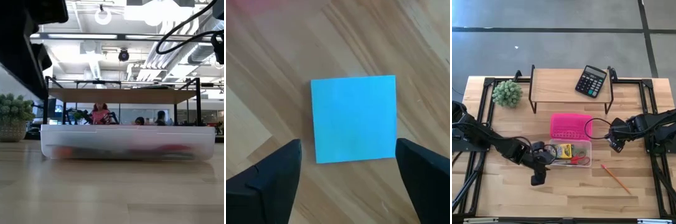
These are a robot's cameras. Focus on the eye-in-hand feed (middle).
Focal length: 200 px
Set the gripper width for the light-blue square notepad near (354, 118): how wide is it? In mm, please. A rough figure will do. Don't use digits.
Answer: seventy-seven millimetres
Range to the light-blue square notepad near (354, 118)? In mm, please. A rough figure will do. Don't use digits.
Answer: one hundred eighty-six millimetres
